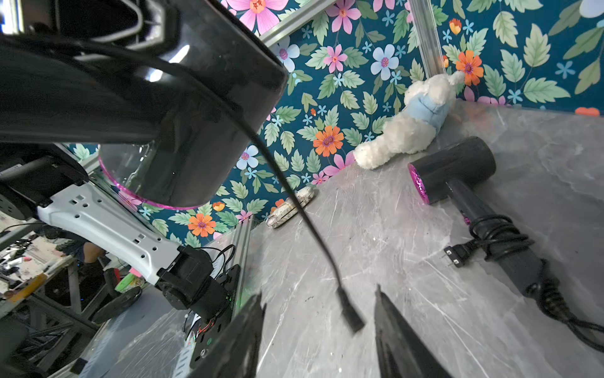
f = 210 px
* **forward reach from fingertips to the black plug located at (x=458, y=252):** 15 centimeters
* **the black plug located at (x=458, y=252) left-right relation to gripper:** Right
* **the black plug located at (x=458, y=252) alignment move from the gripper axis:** Right: 19 centimeters, down: 11 centimeters
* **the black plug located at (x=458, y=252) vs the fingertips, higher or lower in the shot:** Higher
